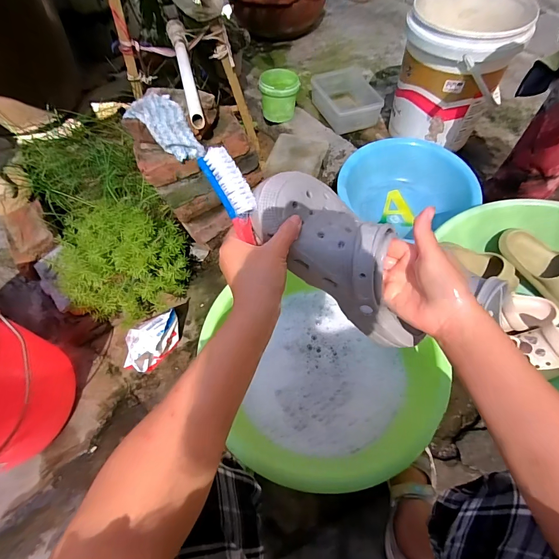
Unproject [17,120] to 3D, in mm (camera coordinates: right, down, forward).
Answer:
(-832, -506, 1068)

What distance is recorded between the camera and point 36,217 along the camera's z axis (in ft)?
2.99

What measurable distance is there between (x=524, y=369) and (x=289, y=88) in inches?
42.51

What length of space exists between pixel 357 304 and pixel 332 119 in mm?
996

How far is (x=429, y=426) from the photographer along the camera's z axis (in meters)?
0.56

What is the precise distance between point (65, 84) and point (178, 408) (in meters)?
1.33

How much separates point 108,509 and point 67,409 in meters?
0.70

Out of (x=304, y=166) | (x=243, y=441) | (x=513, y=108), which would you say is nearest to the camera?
(x=243, y=441)

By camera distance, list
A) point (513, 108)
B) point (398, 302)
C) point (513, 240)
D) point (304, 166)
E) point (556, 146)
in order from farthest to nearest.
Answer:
point (513, 108) → point (304, 166) → point (513, 240) → point (556, 146) → point (398, 302)

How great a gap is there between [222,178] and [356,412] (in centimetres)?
54.4

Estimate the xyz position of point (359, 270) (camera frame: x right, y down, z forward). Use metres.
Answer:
(0.085, -0.009, 0.354)

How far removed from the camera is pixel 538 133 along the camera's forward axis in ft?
2.37

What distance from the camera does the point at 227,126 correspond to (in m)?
0.72

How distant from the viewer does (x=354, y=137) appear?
3.999ft

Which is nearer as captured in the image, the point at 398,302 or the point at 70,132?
the point at 398,302

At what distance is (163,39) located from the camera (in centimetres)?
95.1

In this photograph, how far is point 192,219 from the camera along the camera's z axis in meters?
0.83

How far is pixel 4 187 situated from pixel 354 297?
109.7cm

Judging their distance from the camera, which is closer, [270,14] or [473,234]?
[473,234]

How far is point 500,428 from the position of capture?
0.27m

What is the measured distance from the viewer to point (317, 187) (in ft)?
1.28

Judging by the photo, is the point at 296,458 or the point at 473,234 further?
the point at 473,234

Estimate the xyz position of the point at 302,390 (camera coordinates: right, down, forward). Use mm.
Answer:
(49, 235, 713)
